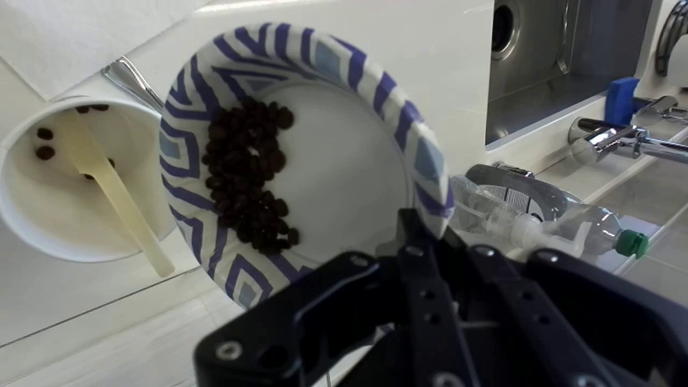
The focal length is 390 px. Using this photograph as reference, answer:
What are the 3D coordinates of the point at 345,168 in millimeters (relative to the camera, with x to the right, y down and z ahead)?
(0, -13, 189)

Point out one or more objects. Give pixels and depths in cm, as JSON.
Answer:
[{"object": "tilted plate", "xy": [338, 160], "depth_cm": 18.9}, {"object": "beans", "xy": [241, 175], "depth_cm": 20.2}]

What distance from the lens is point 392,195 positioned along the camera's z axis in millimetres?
182

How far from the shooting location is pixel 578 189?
2.105 feet

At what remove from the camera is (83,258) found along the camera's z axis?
0.206 m

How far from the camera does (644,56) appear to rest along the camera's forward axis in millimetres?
828

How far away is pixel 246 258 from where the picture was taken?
20.6 cm

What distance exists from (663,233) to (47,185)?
70.0cm

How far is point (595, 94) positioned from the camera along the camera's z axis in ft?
2.605

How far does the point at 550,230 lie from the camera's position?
477 mm

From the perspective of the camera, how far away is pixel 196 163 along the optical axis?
19.7 cm

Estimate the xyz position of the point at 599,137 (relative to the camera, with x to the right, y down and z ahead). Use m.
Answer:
(0.420, -0.095, 0.656)

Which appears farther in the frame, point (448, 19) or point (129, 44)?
point (448, 19)

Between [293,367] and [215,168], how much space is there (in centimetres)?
13.5

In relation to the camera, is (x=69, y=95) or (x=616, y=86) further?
(x=616, y=86)

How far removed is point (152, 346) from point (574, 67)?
104.5 centimetres

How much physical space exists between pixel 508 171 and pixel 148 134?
457 mm
